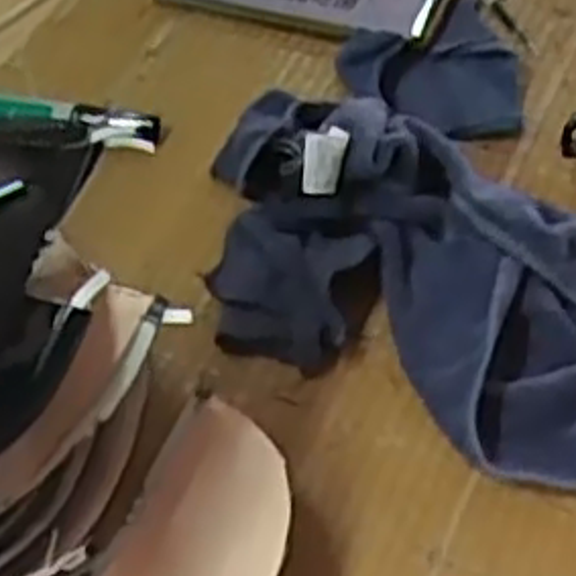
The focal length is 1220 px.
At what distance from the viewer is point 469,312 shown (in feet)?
1.683

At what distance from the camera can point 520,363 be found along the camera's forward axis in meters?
0.509

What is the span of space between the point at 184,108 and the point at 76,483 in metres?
0.260

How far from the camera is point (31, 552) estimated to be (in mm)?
426

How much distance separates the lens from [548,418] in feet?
1.608

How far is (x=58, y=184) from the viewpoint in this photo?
0.408 metres

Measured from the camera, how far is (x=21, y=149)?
1.352ft

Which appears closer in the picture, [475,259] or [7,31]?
[475,259]

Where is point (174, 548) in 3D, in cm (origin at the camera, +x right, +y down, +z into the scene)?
(-4.1, 9.4, 45.6)

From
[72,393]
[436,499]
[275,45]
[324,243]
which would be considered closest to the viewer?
[72,393]

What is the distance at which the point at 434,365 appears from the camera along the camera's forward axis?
504 millimetres

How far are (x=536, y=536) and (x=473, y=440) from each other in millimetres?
43

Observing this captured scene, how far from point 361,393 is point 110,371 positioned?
5.22 inches

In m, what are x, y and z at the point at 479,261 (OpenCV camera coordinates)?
(0.082, -0.011, 0.517)

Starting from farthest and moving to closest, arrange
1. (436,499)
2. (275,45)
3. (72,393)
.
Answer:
(275,45), (436,499), (72,393)

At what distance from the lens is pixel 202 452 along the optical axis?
1.547 feet

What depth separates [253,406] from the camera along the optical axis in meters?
0.516

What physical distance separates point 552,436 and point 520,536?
0.043 m

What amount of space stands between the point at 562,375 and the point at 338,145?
0.442 ft

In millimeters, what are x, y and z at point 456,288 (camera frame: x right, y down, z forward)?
(72, 0, 518)

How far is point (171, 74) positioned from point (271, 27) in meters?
0.060

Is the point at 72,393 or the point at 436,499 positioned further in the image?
the point at 436,499

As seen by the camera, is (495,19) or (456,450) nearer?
(456,450)
